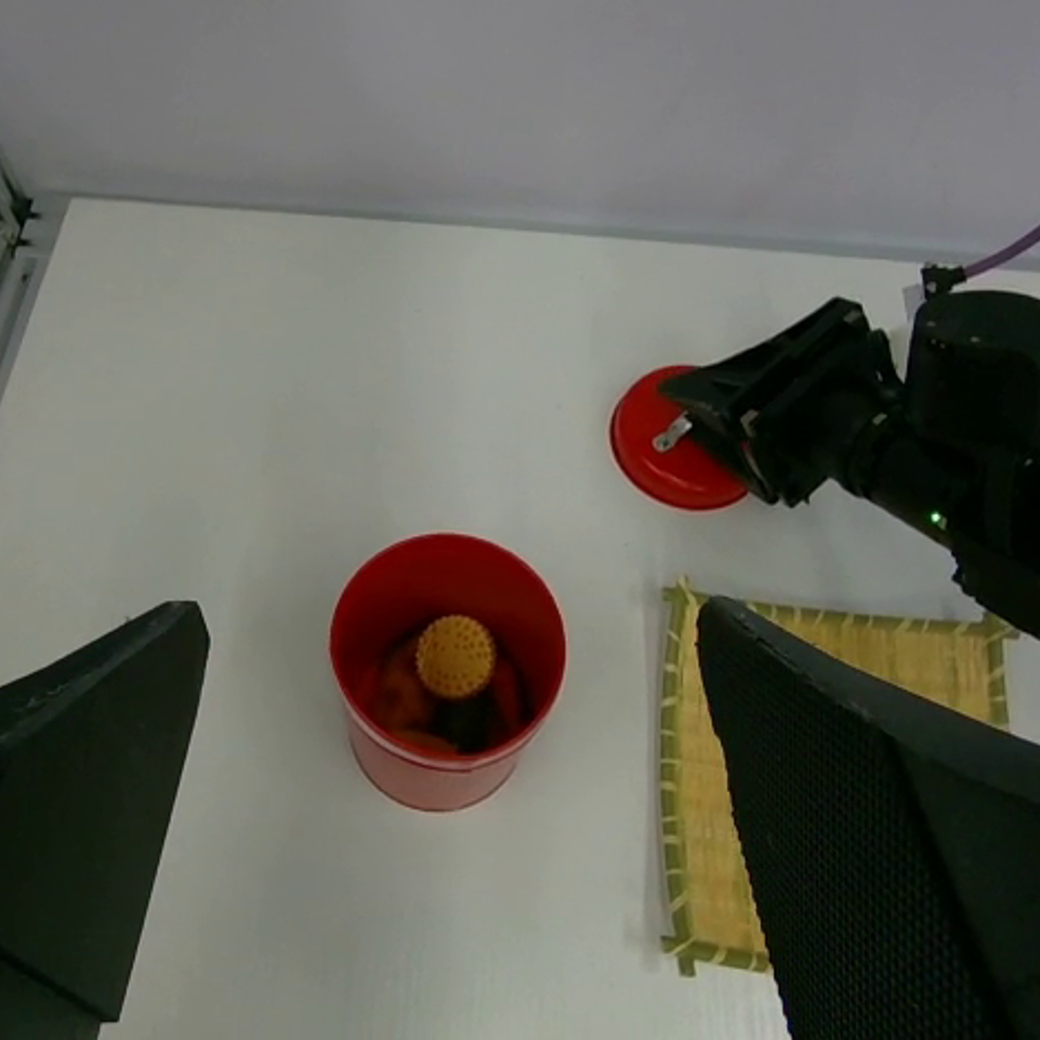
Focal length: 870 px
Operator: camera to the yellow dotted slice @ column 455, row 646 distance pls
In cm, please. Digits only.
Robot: 48.6
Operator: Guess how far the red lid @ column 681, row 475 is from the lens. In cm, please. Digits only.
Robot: 57.2
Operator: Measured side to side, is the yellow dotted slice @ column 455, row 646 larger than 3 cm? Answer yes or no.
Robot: yes
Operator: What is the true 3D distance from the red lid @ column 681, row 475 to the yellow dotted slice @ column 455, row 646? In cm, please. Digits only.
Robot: 20.0
